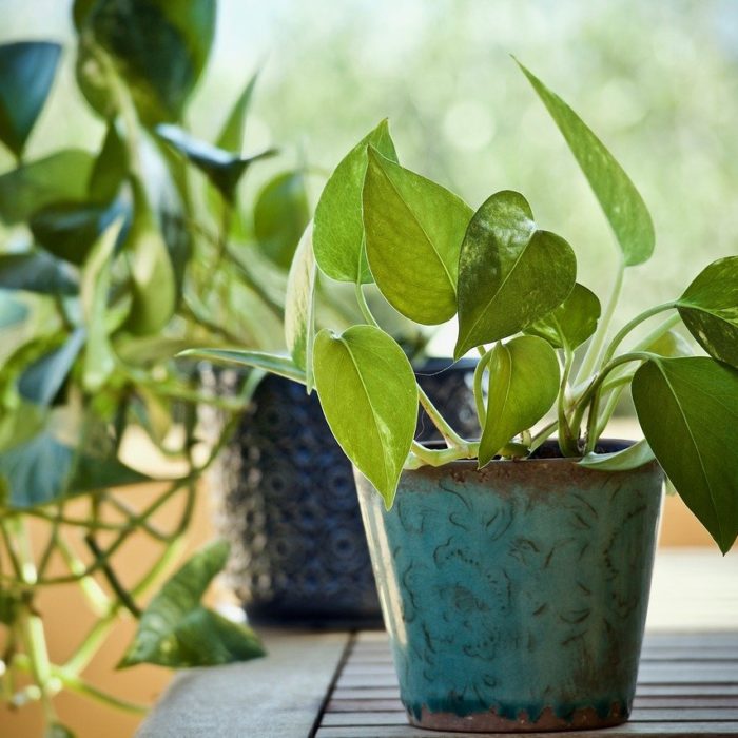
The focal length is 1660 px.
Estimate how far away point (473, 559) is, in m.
0.73
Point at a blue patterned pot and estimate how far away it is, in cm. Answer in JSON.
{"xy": [515, 591], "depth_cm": 72.7}
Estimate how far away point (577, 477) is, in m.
0.73
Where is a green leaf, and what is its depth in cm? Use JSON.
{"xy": [602, 178], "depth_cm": 76.1}
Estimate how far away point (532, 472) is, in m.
0.72
